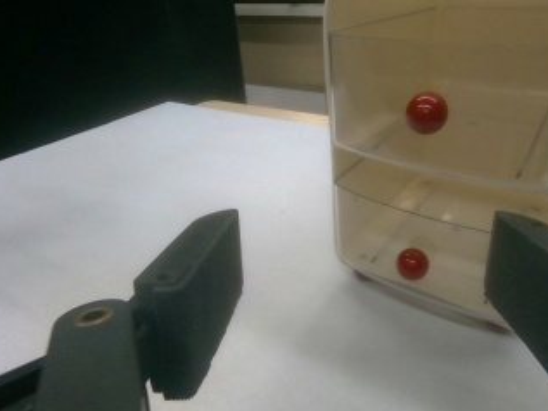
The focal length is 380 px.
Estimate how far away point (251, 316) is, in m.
0.246
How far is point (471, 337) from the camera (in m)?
0.227
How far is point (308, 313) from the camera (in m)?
0.248
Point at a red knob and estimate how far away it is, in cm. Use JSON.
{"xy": [412, 263], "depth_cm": 19.5}
